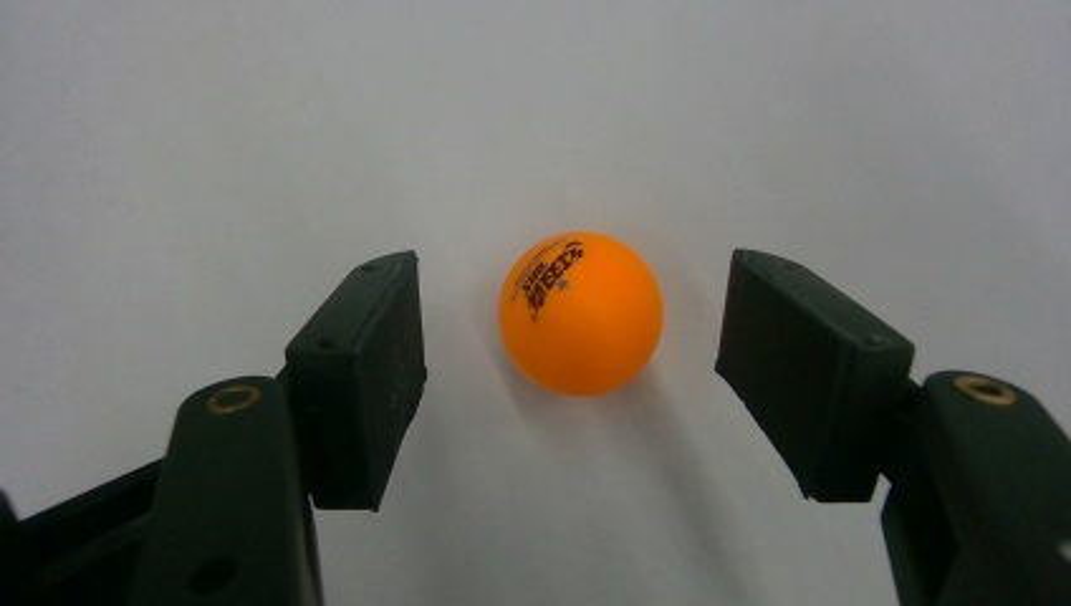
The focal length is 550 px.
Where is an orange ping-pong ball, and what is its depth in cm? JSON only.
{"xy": [579, 311], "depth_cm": 12.2}
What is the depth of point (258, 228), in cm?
16.7
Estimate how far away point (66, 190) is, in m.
0.17
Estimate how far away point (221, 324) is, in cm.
16.2
